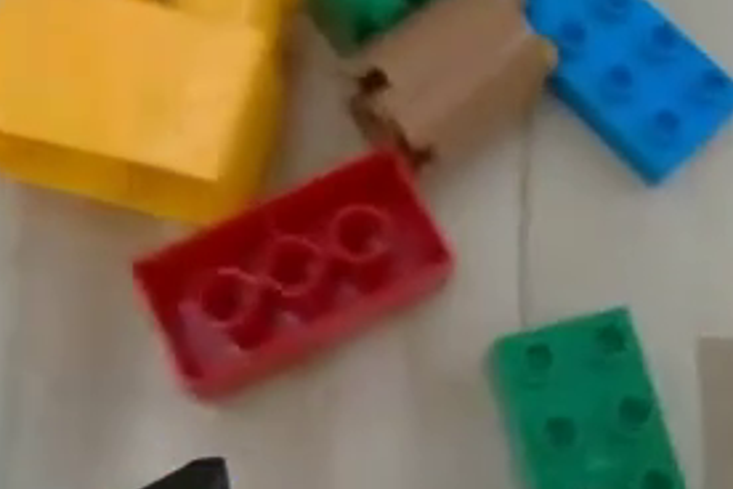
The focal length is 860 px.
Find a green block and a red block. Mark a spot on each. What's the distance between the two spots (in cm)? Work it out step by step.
Green block: pixel (604, 463), depth ≈ 18.2 cm
Red block: pixel (290, 267), depth ≈ 19.2 cm
Gap in the image plane ≈ 8.0 cm
Depth gap = 19.2 - 18.2 = 1.0 cm
Distance = sqrt(gap in the image plane^2 + depth gap^2) = sqrt(8.0^2 + 1.0^2) = 8.1 cm
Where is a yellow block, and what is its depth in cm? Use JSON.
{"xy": [120, 81], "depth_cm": 18.5}
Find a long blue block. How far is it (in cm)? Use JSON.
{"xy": [598, 17], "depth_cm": 21.6}
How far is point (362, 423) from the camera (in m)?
0.203
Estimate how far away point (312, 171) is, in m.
0.216
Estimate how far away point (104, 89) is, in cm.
18.5
